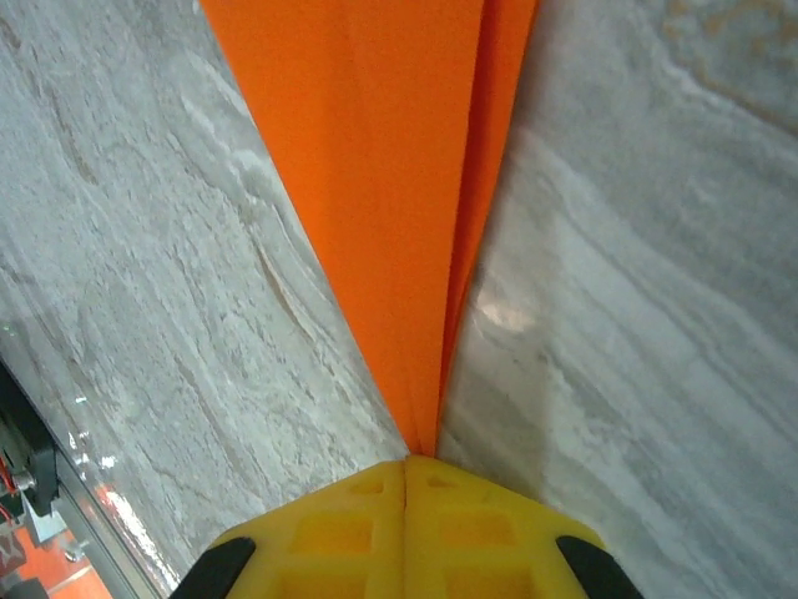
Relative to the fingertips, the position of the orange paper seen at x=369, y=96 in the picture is higher.
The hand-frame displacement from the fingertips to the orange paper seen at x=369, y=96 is 0.01 metres left, 0.07 metres up and 0.01 metres forward.
